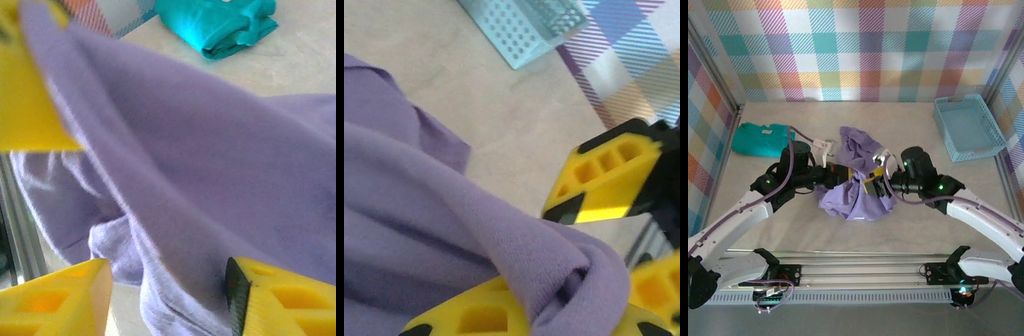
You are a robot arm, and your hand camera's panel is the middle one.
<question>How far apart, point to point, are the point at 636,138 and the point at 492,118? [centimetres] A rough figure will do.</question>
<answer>34 centimetres.</answer>
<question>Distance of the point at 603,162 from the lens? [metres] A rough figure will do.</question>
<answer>0.16 metres.</answer>
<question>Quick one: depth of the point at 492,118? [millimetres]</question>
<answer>472 millimetres.</answer>
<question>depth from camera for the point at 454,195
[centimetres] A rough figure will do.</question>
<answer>10 centimetres.</answer>
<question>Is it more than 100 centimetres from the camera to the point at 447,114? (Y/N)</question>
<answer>N.</answer>
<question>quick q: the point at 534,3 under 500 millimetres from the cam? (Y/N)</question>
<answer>N.</answer>
